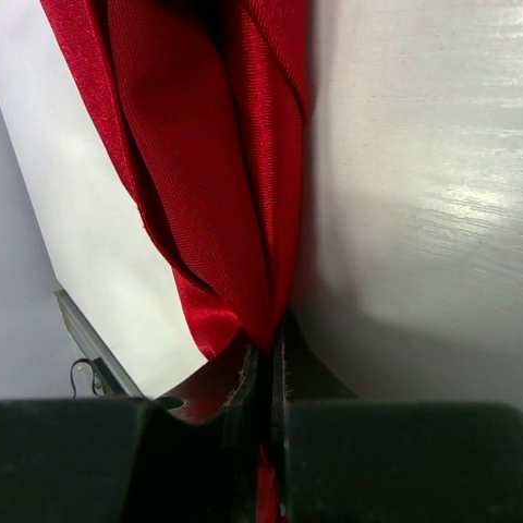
With respect to the fingers, the napkin located at (209, 142) is located on the left.
